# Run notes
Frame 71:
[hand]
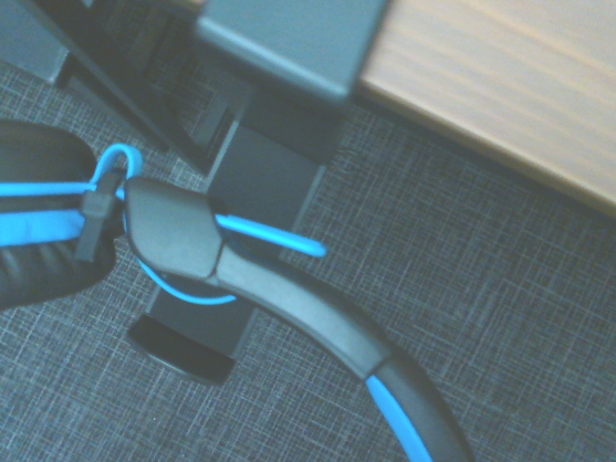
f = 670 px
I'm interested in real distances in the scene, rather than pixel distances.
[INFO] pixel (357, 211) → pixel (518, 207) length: 211 mm.
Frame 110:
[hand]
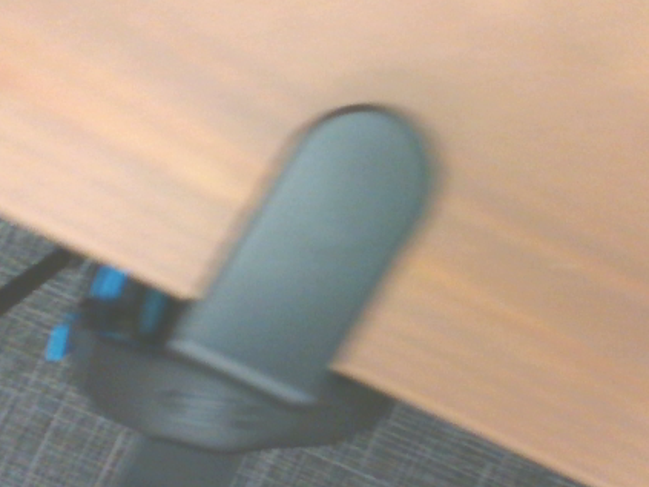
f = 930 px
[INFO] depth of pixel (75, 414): 978 mm.
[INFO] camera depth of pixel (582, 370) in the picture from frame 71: 896 mm.
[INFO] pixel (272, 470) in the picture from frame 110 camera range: 986 mm.
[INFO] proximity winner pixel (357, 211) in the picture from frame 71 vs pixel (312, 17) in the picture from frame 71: Pixel (312, 17) in the picture from frame 71.
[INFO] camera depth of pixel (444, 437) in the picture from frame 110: 990 mm.
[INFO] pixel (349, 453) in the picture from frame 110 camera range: 988 mm.
